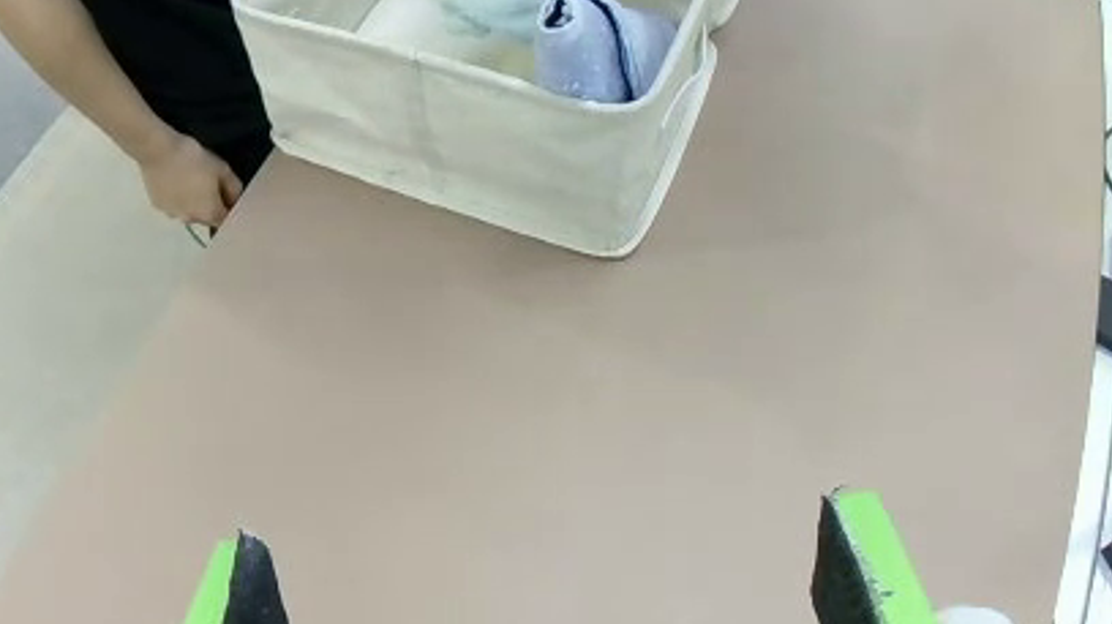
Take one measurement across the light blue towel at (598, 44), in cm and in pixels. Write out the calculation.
True span ~ 5.8 cm
Opposite edges: (578, 96), (617, 0)
Span in pixels = sqrt((617 - 578)**2 + (96 - 0)**2) = 104 px
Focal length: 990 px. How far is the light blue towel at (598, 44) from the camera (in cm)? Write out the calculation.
Distance = focal length * true span / span in pixels = 990 * 5.8 / 104 = 55.2 cm
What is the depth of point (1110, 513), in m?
0.64
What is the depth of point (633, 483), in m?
0.55
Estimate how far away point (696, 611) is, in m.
0.51
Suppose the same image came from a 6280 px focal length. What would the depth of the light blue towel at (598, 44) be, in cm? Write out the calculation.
Distance = focal length * true span / span in pixels = 6280 * 5.8 / 104 = 350.2 cm
